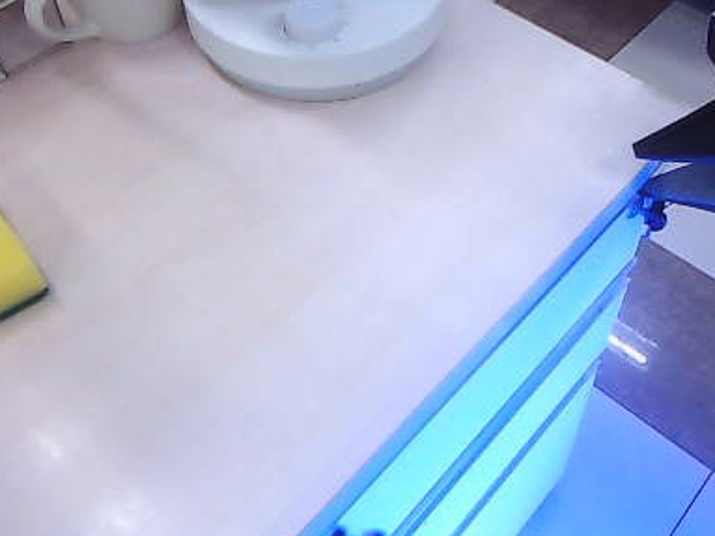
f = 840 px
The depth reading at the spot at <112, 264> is 55.5 centimeters.
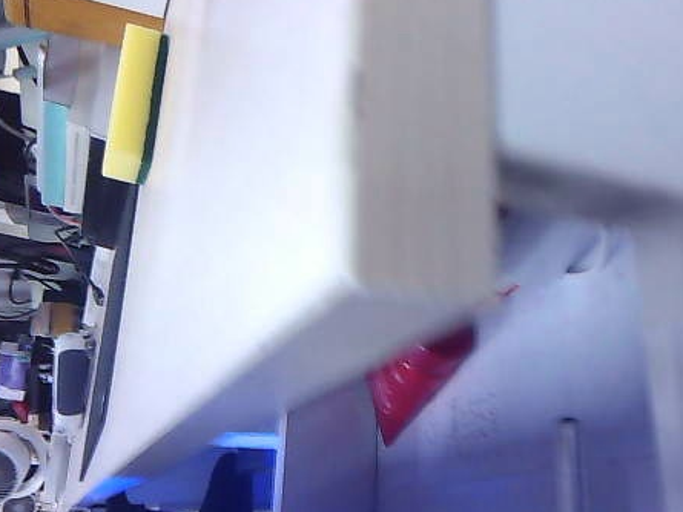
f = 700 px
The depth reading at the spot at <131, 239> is 66.4 centimeters.
